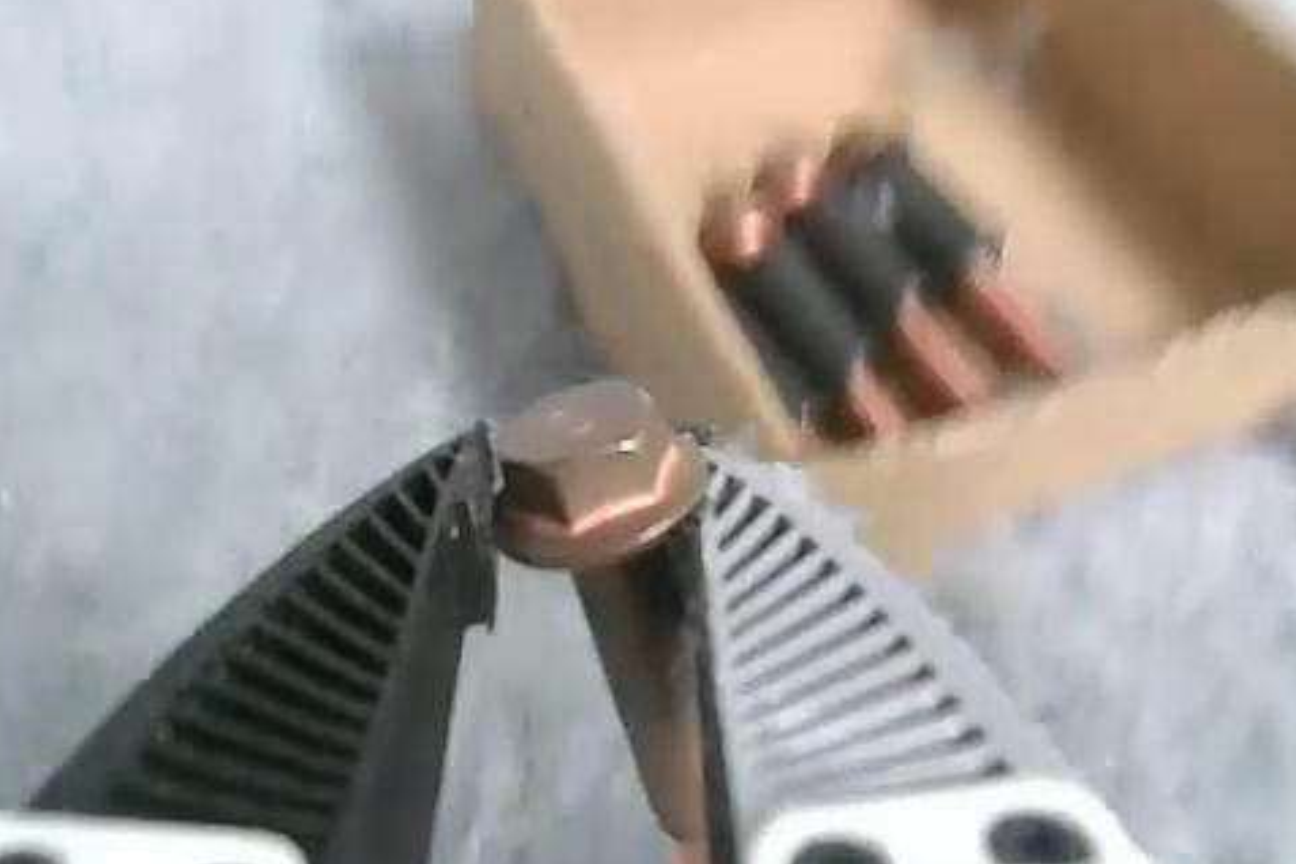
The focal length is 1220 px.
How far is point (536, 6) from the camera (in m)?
0.25
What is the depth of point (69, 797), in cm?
8.0
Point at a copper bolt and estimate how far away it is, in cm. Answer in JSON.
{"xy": [585, 460], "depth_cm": 11.0}
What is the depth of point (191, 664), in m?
0.09
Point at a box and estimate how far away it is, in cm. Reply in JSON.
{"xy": [612, 156], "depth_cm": 22.5}
